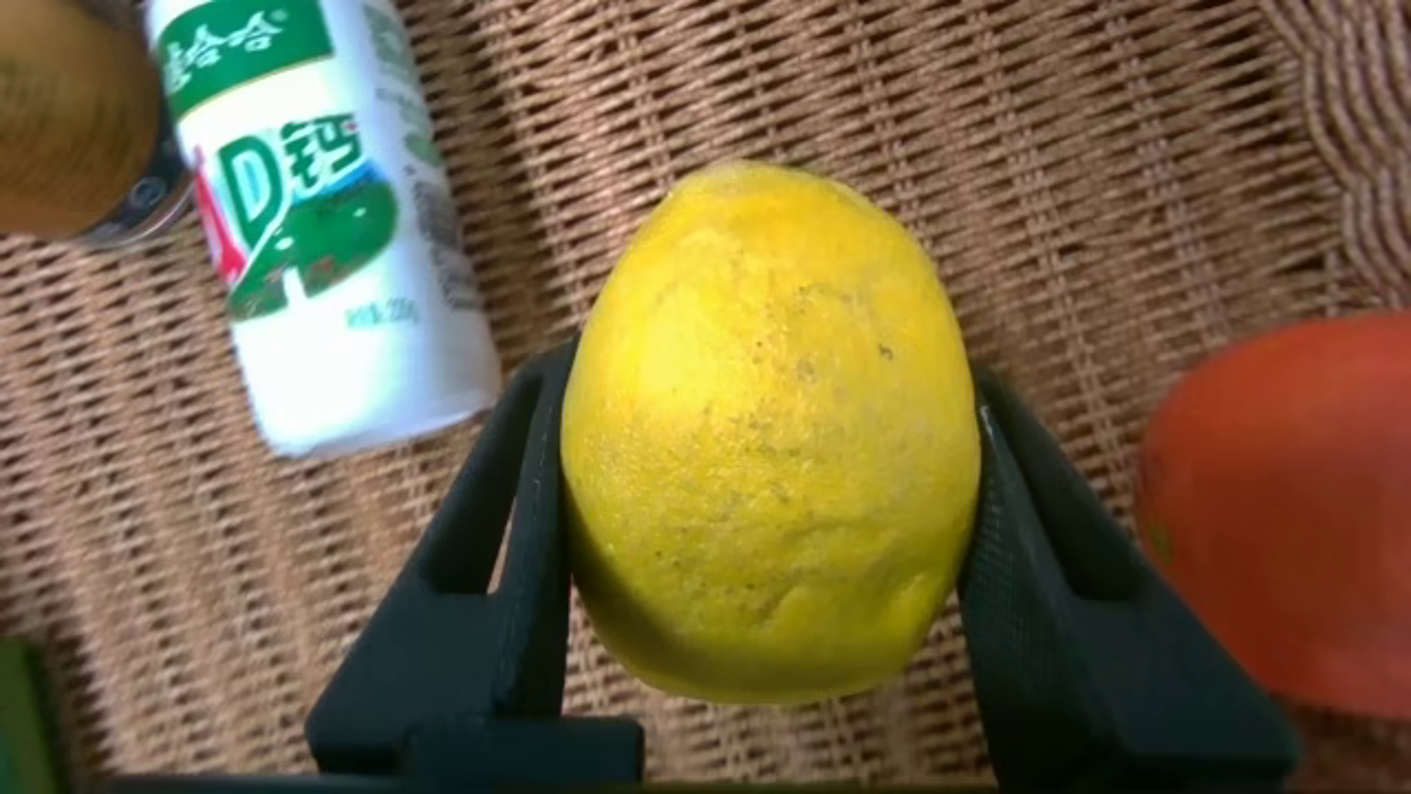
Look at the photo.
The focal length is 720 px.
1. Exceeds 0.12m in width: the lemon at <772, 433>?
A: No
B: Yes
A
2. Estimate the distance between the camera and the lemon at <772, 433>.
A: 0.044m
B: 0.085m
B
